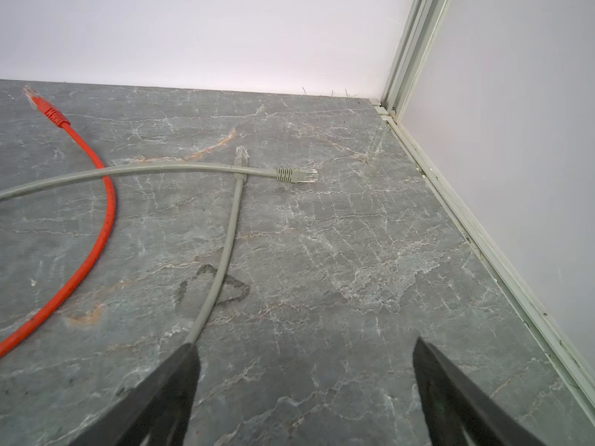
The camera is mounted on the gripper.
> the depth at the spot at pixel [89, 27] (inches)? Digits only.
12.4
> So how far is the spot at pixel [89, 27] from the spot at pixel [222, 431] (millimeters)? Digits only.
437
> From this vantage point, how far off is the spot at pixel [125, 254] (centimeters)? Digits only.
19.2
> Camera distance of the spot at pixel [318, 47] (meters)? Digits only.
0.376
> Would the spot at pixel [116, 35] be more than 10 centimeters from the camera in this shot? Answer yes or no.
Yes.
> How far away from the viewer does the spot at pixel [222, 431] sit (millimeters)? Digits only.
138
